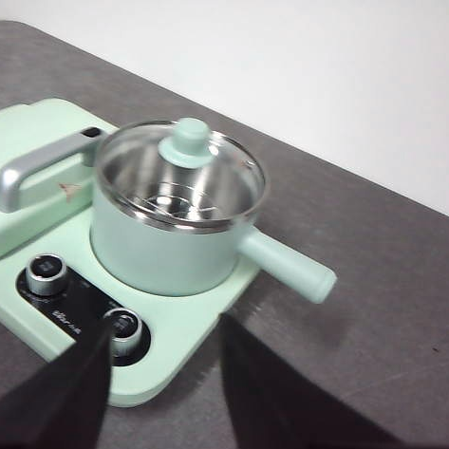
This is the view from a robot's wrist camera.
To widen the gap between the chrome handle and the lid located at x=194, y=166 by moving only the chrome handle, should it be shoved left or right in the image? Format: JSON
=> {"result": "left"}
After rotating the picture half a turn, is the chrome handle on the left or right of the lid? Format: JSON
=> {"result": "right"}
